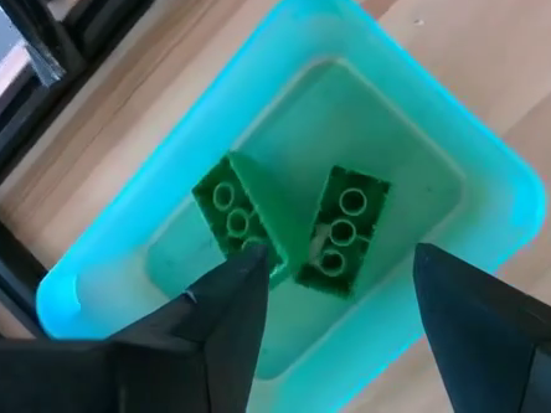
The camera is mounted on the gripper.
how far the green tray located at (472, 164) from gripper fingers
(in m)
0.124 metres.

